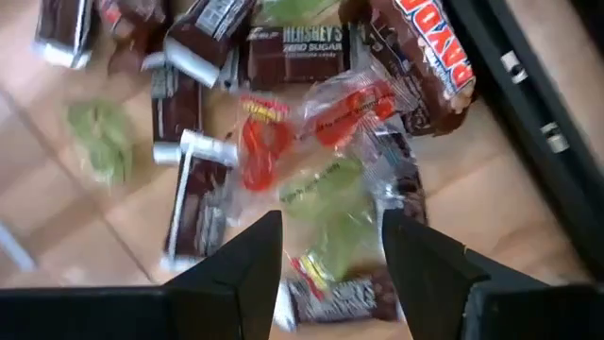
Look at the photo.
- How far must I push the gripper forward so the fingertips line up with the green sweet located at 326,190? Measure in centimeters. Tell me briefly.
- Still 5.6 cm.
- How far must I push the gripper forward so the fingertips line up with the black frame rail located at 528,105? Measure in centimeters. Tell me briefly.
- Still 4.5 cm.
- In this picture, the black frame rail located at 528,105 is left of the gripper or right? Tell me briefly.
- Right for the black frame rail located at 528,105.
